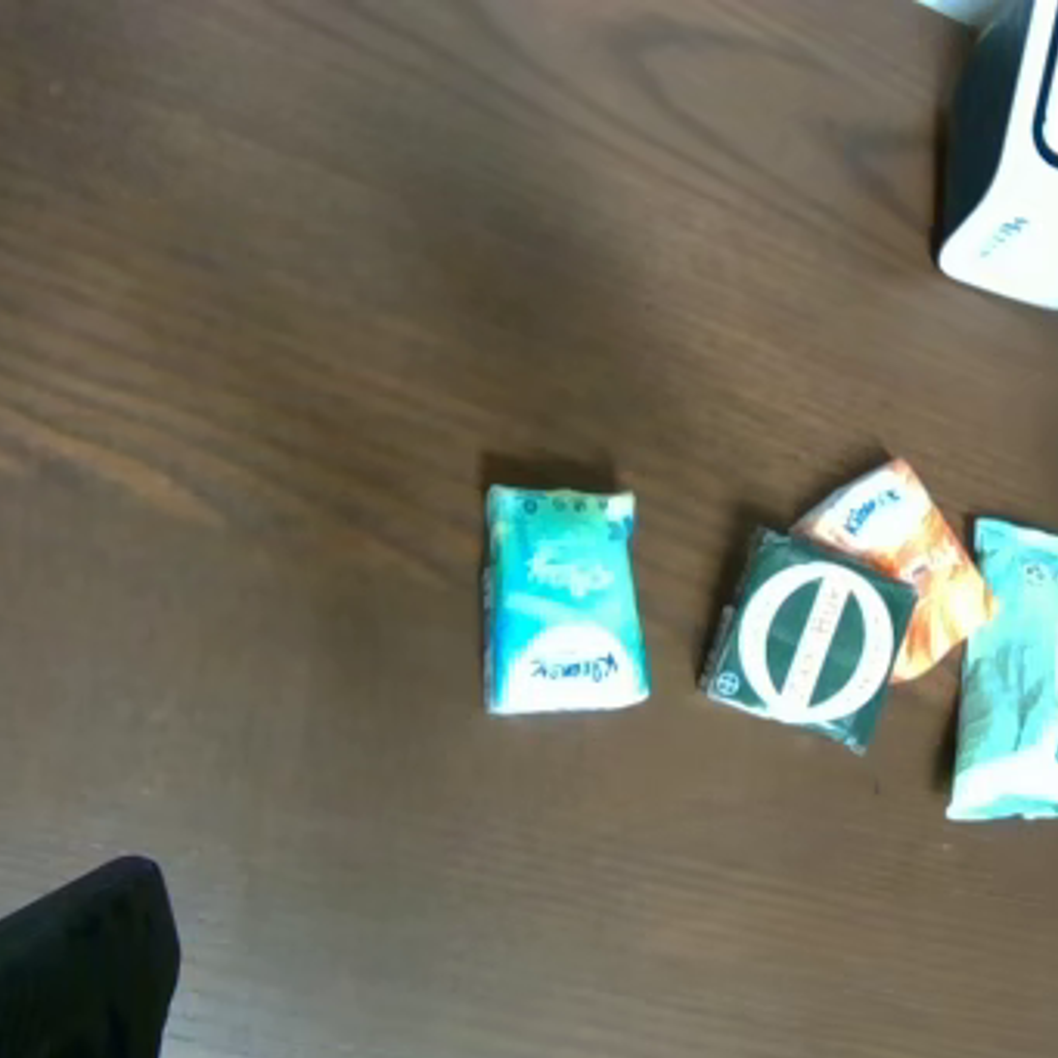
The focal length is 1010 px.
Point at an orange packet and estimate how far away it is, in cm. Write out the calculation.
Position in the image: (876, 522)
Edge pixels: (847, 488), (951, 649)
Size in pixels = √((951 − 847)² + (649 − 488)²) = 192 px
Real size ≈ 7.4 cm
Depth = focal length × real size ÷ size in pixels = 1010 × 7.4 ÷ 192 = 38.9 cm
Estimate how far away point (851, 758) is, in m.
0.393
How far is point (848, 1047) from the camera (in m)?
0.368
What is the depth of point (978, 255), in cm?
45.0
